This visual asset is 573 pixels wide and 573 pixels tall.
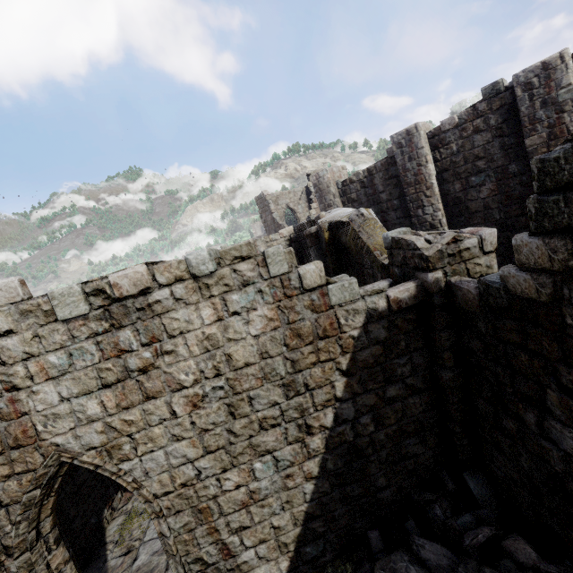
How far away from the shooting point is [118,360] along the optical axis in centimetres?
448

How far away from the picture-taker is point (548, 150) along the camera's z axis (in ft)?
30.0

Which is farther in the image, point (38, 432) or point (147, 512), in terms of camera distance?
point (147, 512)

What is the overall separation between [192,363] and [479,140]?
1245cm

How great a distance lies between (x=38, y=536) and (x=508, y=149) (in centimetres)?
1575

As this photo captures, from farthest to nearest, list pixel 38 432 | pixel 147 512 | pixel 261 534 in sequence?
1. pixel 147 512
2. pixel 261 534
3. pixel 38 432

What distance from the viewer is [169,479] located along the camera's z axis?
4.83 m

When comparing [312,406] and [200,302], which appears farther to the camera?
[312,406]

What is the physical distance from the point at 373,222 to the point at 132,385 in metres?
6.57

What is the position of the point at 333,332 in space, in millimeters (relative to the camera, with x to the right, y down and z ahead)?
(816, 801, 4977)

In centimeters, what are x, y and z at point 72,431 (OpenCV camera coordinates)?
(-330, 225, 443)

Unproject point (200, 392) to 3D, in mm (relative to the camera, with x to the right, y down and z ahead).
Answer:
(-1417, 1740, 4699)

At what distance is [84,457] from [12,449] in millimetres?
1006

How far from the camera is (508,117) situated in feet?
32.2

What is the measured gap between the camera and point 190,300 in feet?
15.1

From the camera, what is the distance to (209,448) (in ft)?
16.0

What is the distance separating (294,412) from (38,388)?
4.00 meters

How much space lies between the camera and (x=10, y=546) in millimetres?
4430

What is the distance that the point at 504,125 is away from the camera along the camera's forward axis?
9.98 m

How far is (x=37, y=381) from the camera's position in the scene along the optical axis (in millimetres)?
4305

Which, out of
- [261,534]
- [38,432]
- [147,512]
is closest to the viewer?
[38,432]

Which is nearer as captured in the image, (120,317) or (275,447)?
(120,317)

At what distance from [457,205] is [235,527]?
42.2 feet
